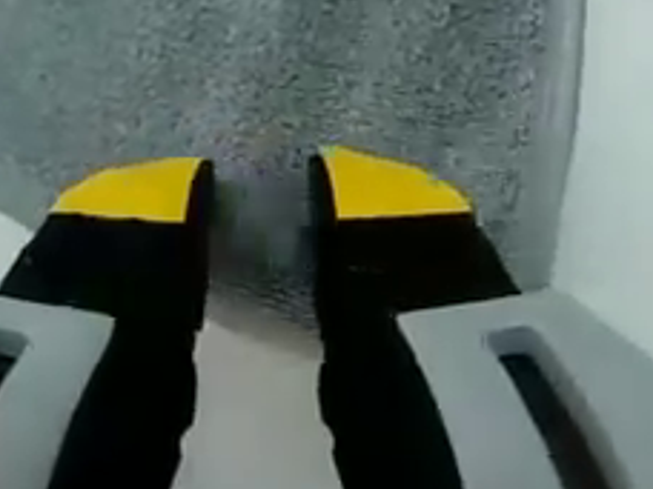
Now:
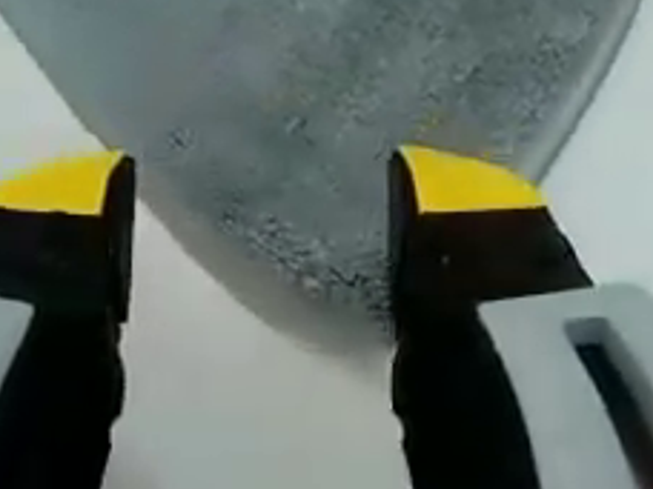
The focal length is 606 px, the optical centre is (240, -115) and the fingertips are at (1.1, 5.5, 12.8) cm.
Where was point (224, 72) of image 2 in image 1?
[188, 136]
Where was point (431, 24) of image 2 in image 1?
out of view
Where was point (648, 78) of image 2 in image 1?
out of view
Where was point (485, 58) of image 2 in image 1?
out of view
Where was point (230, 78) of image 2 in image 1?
[197, 139]
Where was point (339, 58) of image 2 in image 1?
[301, 67]
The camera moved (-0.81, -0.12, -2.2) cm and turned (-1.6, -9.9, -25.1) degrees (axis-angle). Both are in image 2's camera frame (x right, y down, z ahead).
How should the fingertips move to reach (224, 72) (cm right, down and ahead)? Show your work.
Match in image 1: (188, 136)
Lens distortion: too large to triangulate
Depth by eye ≈ 15.9 cm
Right of the camera ≈ -0.4 cm
Down from the camera ≈ 5.1 cm
From the fingertips = (right, down, depth) − fingertips = (-0.4, 5.1, 15.9) − (1.1, 5.5, 12.8) = (-1.5, -0.4, 3.1) cm
Between the fingers? no
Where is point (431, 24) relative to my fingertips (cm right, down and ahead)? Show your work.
Match in image 1: out of view, so can't triangulate
Depth by eye ≈ 16.0 cm
Right of the camera ≈ 5.3 cm
Down from the camera ≈ 3.9 cm
From the fingertips = (right, down, depth) − fingertips = (5.3, 3.9, 16.0) − (1.1, 5.5, 12.8) = (4.2, -1.6, 3.2) cm
Between the fingers? no
